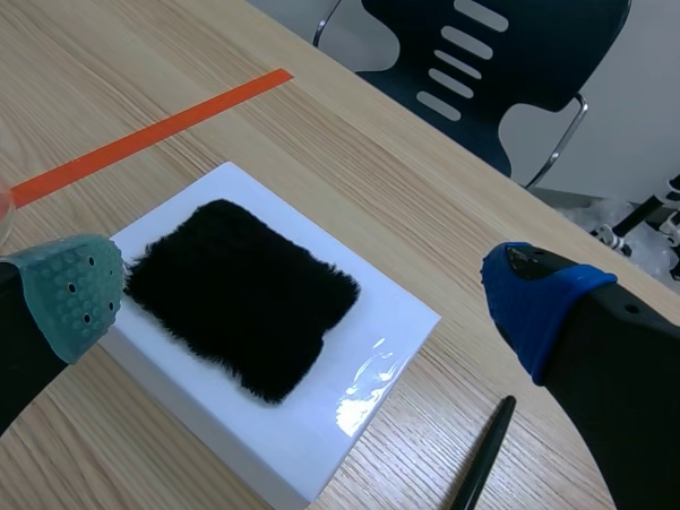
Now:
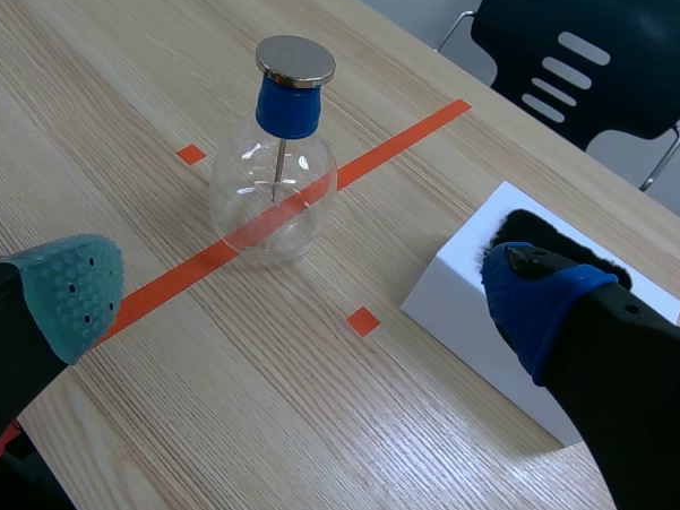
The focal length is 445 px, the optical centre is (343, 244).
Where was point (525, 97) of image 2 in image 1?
[431, 72]
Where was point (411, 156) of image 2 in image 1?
[187, 138]
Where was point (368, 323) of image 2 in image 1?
hidden
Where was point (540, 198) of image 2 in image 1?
[353, 182]
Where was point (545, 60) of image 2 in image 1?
[444, 29]
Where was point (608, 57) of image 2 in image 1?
[506, 22]
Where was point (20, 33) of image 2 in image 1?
out of view
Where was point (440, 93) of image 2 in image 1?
[257, 62]
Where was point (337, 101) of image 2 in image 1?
[109, 76]
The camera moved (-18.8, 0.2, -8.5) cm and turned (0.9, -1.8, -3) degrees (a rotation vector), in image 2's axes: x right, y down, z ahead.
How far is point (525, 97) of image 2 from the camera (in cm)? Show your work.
In image 1: (431, 72)
Lens distortion: small
Without the rotation = (431, 72) rotated by (-0.9, 1.8, 3) degrees = (454, 84)
Disparity in x = 454 - 525 = -71 px
Pixels from centre = 454 - 343 = 111 px
Depth = (focal length * move right - pixels from centre * move ahead) / disparity = (445 * (-18.8) - 111 * (-8.5)) / (-71) = (-8366 - (-943.5)) / (-71) = -7422.5 / (-71) = 104.5 cm
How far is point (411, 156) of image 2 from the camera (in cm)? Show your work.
In image 1: (187, 138)
Lens distortion: small
Without the rotation = (187, 138) rotated by (-0.9, 1.8, 3) degrees = (209, 139)
Disparity in x = 209 - 411 = -202 px
Pixels from centre = 209 - 343 = -134 px
Depth = (focal length * move right - pixels from centre * move ahead) / disparity = (445 * (-18.8) - (-134) * (-8.5)) / (-202) = (-8366 - 1139) / (-202) = -9505 / (-202) = 47.1 cm
